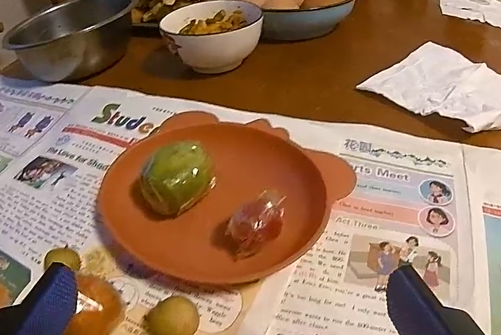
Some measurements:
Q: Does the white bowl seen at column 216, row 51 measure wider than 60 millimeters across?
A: yes
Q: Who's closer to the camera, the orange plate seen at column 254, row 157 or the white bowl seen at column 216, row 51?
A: the orange plate
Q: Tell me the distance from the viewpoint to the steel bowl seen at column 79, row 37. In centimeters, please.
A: 39.0 centimeters
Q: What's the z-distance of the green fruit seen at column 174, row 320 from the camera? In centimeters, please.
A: 18.3 centimeters
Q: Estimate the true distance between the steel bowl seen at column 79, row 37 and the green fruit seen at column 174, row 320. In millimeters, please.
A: 330 millimeters
